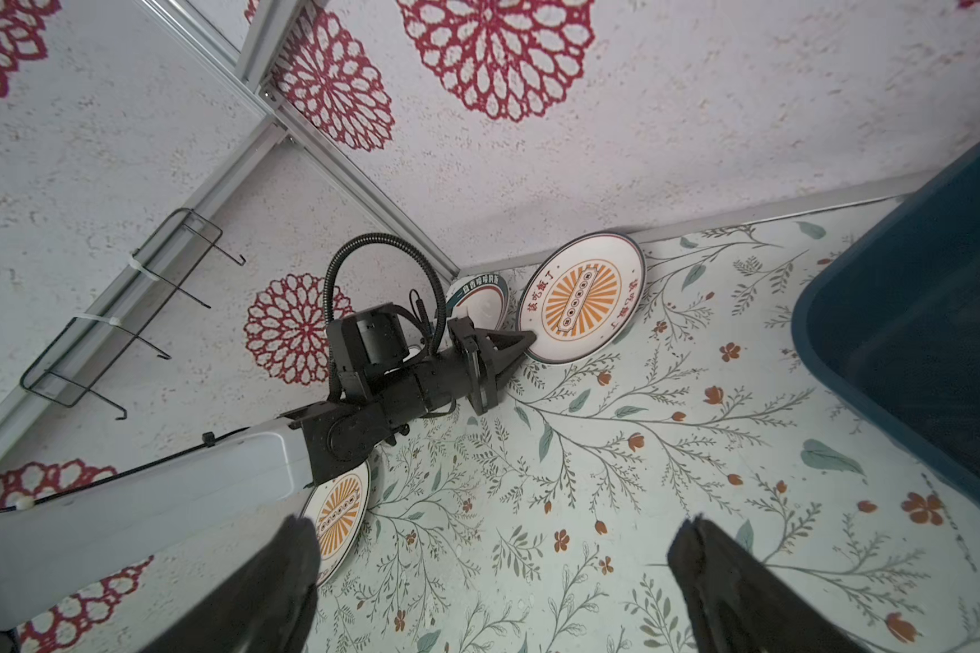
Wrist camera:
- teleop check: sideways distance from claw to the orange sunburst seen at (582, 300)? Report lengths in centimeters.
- With respect to the gripper tips, the lateral displacement of the orange sunburst seen at (582, 300) is 10.0 centimeters right.
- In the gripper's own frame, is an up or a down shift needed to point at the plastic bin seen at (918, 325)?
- For pointing at the plastic bin seen at (918, 325), the required vertical shift in the end effector's frame is down.
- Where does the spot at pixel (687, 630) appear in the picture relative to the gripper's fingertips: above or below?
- In the picture, the spot at pixel (687, 630) is below the gripper's fingertips.
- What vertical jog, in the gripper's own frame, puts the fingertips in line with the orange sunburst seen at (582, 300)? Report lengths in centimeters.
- The up/down move of the end effector in its own frame that lines it up with the orange sunburst seen at (582, 300) is 9.6 centimeters down.
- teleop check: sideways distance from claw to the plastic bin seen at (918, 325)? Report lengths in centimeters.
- With respect to the gripper tips, the lateral displacement of the plastic bin seen at (918, 325) is 27.2 centimeters right.
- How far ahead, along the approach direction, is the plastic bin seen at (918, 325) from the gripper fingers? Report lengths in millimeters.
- Ignoring sideways offset, the plastic bin seen at (918, 325) is ahead of the fingertips along the approach axis by 154 millimeters.
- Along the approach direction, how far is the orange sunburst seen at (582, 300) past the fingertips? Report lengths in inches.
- Counting only the direction the gripper points, the orange sunburst seen at (582, 300) is ahead of the jaw tips by 14.6 inches.
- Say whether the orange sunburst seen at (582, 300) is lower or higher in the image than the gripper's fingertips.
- The orange sunburst seen at (582, 300) is higher in the image.
